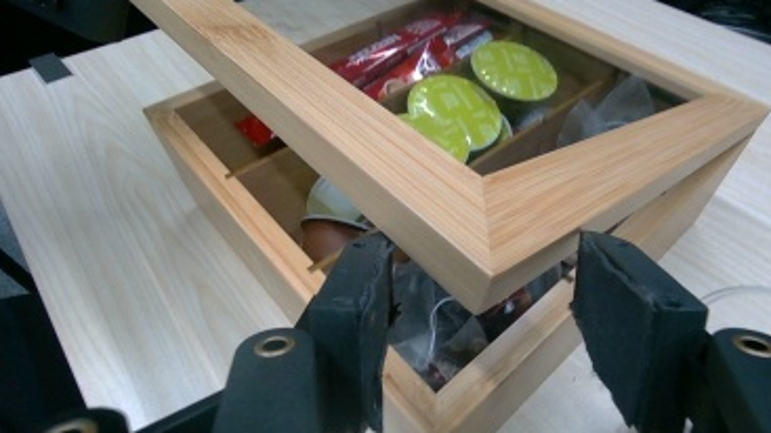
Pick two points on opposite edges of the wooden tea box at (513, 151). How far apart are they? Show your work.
Actual span: about 28.4 cm
Endpoints: (171, 151), (740, 151)
Span in the image = 740 - 171 = 569 px
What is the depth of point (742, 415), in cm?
5.3
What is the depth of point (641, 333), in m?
0.07
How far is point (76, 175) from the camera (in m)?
0.31
